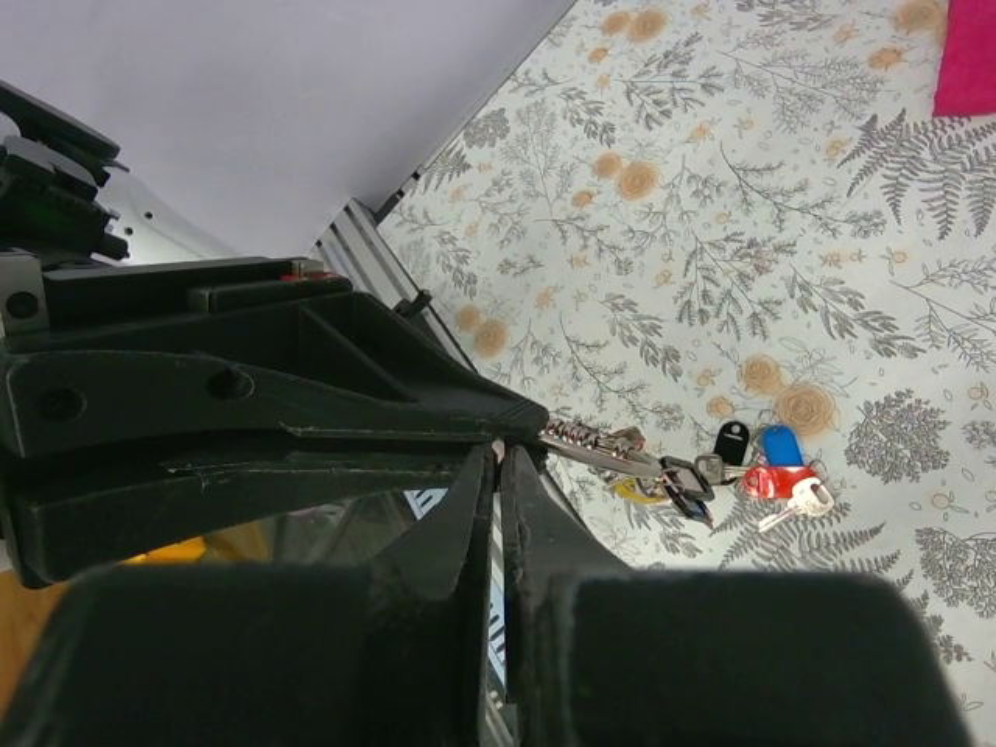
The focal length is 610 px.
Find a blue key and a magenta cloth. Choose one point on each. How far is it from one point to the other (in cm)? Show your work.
Blue key: pixel (780, 444), depth ≈ 42.9 cm
Magenta cloth: pixel (967, 86), depth ≈ 42.4 cm
Difference in the image plane ≈ 28.3 cm
Depth difference = 42.9 - 42.4 = 0.5 cm
Total distance = sqrt(difference in the image plane^2 + depth difference^2) = sqrt(28.3^2 + 0.5^2) = 28.3 cm
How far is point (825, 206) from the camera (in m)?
0.465
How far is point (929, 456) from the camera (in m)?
0.383
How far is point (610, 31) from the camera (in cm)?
63.8
